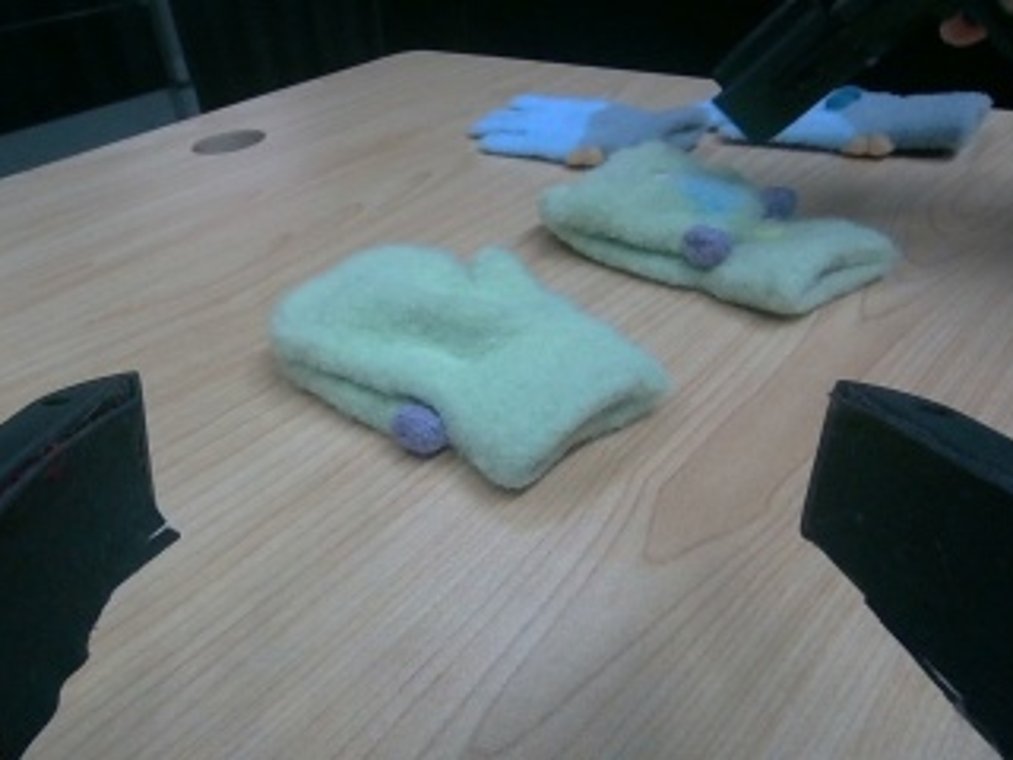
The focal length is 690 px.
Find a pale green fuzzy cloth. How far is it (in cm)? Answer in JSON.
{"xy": [435, 330], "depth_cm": 20.8}
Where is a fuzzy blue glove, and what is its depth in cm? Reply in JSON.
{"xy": [565, 131], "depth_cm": 37.2}
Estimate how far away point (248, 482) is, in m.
0.190
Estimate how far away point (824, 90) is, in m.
0.223
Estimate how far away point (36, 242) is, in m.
0.352
